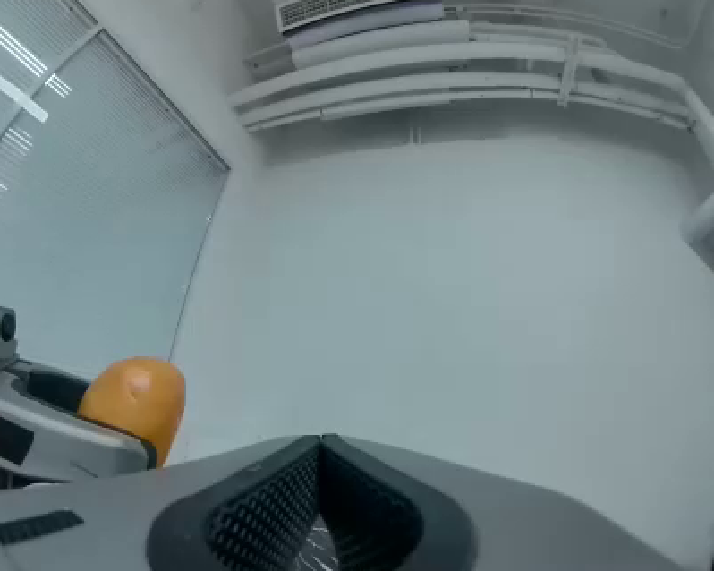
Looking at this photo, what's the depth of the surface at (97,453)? 7.7 cm
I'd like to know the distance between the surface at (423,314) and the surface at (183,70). 192.0 cm
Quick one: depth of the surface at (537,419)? 94.9 cm
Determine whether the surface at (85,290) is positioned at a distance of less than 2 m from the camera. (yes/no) yes
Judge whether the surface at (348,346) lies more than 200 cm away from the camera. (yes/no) no
